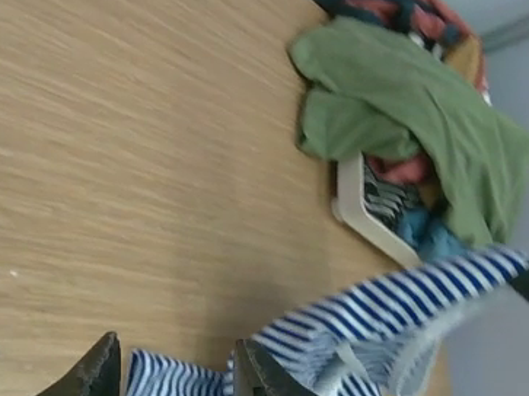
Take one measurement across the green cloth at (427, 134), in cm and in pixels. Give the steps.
Actual size ≈ 34.8 cm
Edges: (292, 58), (524, 190)
Apparent size = √((524 − 292)² + (190 − 58)²) = 267 px
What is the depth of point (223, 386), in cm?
47.9
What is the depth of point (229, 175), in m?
0.56
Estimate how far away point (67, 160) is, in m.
0.43
